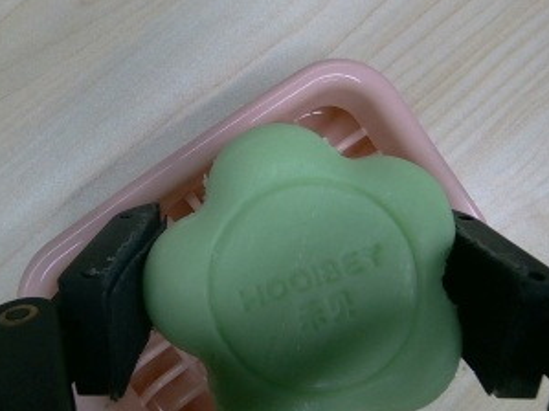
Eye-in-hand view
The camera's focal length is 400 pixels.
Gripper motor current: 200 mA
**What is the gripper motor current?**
The gripper motor current is 200 mA.

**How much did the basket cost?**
Can't tell from the photo.

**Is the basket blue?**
No, it's pink.

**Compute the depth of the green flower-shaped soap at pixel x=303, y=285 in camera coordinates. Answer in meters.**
0.072

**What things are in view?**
A green flower-shaped object, a pink basket, black gripper fingers and a wooden surface.

